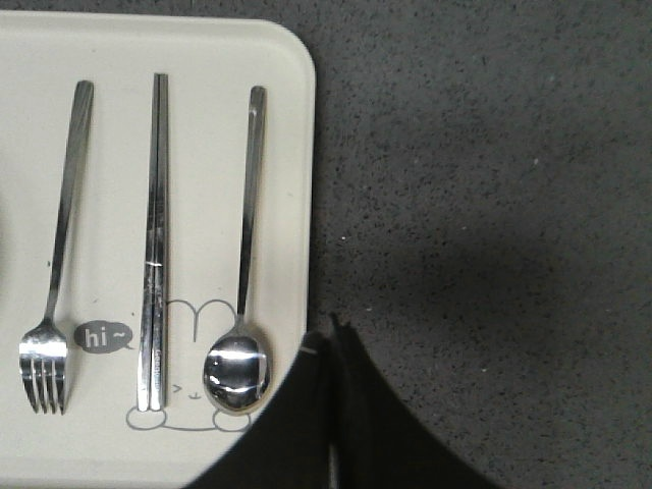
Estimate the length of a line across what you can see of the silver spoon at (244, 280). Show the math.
Actual size ~ 18.6 cm
Edge pixels: (233, 413), (260, 87)
Apparent size = sqrt((260 - 233)**2 + (413 - 87)**2) = 327 px
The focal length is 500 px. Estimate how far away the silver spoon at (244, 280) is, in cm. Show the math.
Depth = focal length * actual size / apparent size = 500 * 18.6 / 327 = 28.4 cm
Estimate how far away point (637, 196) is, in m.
0.298
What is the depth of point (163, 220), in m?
0.287
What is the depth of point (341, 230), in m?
0.292
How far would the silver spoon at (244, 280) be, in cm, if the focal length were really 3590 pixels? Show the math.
Depth = focal length * actual size / apparent size = 3590 * 18.6 / 327 = 204.2 cm
